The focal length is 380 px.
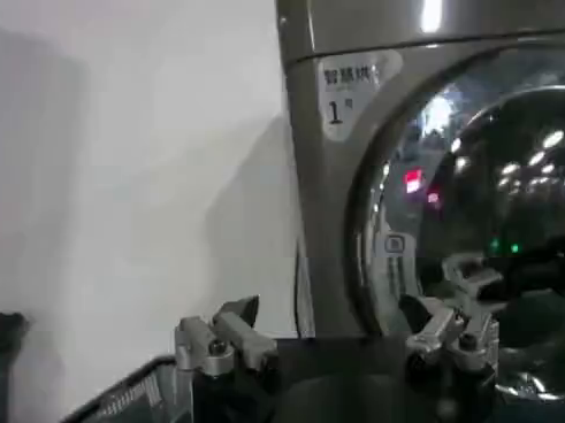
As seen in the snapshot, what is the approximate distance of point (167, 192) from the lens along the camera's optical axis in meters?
1.365

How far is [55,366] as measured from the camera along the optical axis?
1.362 meters

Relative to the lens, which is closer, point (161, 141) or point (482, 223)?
point (482, 223)

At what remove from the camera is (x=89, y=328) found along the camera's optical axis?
4.471ft

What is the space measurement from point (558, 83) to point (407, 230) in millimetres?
317

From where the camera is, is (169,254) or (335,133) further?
(169,254)

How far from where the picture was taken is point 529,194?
0.550 metres

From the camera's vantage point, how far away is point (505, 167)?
0.554 m

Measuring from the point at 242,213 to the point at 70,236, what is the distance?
23.31 inches

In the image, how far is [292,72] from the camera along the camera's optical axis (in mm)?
581

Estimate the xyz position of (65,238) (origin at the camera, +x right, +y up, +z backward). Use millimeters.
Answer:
(-744, -94, -1370)

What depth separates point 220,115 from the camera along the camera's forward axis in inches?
53.76

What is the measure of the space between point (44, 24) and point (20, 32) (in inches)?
3.29

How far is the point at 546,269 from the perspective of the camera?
39.8 centimetres

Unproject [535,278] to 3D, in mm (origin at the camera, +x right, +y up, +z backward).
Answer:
(287, -76, -403)

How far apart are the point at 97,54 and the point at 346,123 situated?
1.177 meters

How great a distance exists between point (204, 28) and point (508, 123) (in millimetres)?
1153

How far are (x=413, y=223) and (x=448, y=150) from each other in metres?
0.119

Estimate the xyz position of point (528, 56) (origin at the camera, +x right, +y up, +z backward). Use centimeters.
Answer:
(36.3, 22.9, -53.0)

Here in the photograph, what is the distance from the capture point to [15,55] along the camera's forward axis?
1382 millimetres
